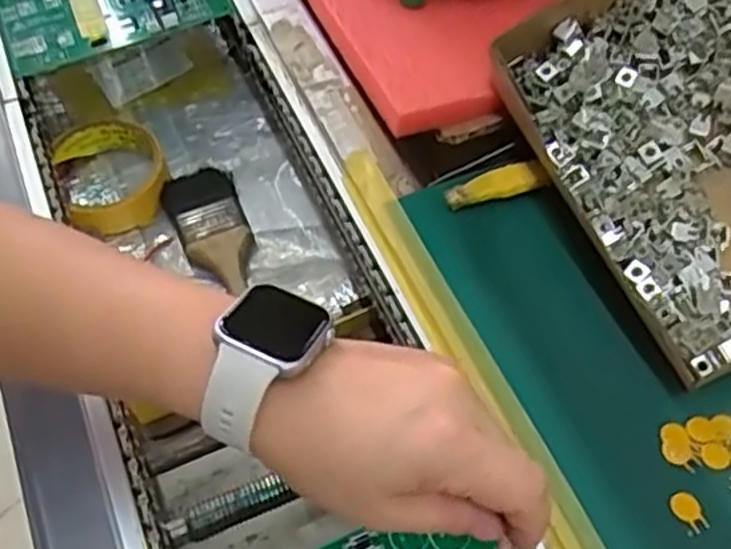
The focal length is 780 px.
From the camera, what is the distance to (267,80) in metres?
0.529

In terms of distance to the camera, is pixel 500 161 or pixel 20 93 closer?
pixel 500 161

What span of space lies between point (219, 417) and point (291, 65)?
0.308 meters

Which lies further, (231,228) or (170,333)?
(231,228)

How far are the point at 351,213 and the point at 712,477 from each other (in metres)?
0.234

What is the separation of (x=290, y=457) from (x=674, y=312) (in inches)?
8.62

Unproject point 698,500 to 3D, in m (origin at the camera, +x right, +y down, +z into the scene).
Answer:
(0.156, 0.106, 0.367)

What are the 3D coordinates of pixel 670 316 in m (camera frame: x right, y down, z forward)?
(0.152, 0.021, 0.389)

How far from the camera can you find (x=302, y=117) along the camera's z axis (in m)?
0.505

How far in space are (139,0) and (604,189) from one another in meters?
0.362

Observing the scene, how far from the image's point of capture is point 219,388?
27.7cm

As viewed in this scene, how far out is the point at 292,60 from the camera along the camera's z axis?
1.718 feet

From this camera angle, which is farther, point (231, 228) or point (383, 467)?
point (231, 228)

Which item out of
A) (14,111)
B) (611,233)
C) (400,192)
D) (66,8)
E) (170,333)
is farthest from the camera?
(66,8)

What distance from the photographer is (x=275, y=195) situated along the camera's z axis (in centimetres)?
56.7

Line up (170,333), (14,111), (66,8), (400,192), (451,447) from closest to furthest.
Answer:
(451,447) < (170,333) < (400,192) < (14,111) < (66,8)

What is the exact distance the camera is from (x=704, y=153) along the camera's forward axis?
0.427m

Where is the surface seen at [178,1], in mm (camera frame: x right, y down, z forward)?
(-135, -197, 564)

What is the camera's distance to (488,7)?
509 mm

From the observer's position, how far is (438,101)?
0.457 m

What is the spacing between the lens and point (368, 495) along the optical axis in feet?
0.914

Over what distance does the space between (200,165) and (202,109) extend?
0.051 m
